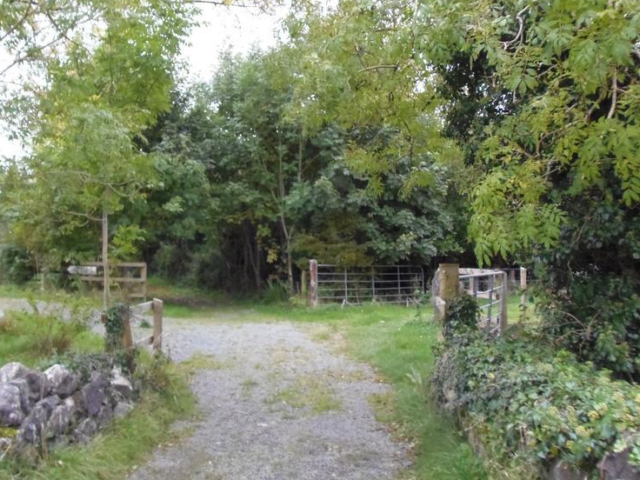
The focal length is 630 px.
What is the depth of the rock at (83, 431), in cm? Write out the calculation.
Endpoints: (72, 442), (96, 421)
Physical size ≈ 26.9 cm
Size in the image = sqrt((96 - 72)^2 + (442 - 421)^2) = 32 px
Distance from the camera = focal length * physical size / size in the image = 630 * 26.9 / 32 = 529.6 cm
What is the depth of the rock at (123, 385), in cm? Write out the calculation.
Endpoints: (111, 371), (134, 396)
Physical size ≈ 33.7 cm
Size in the image = sqrt((134 - 111)^2 + (396 - 371)^2) = 34 px
Distance from the camera = focal length * physical size / size in the image = 630 * 33.7 / 34 = 624.4 cm
